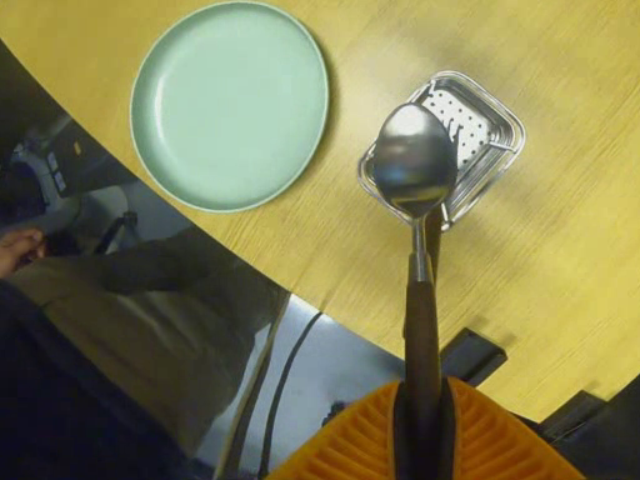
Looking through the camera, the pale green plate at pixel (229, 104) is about 363 mm away.
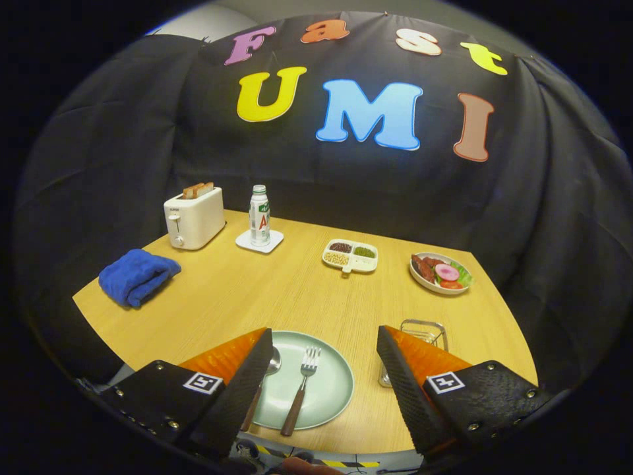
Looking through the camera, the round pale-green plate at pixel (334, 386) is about 240 mm away.
